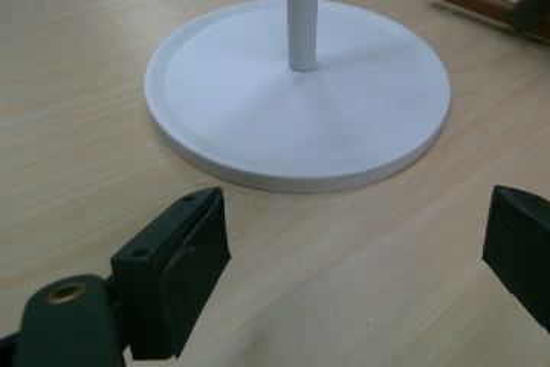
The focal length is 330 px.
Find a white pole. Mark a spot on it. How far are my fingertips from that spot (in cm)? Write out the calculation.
Where the fingertips would meet: at (352, 205), depth: about 11.4 cm
White pole: at (306, 52), depth: about 22.1 cm
Ahead = object depth - fingertip depth = 22.1 - 11.4 = 10.7 cm
Right of the fingertips: about -2.1 cm
Down from the fingertips: about -9.5 cm
Total distance = sqrt(ahead^2 + right^2 + down^2) = sqrt(10.7^2 + (-2.1)^2 + (-9.5)^2) = 14.5 cm
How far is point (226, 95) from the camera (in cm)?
21.0
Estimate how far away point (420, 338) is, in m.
0.140
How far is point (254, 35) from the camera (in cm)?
25.4
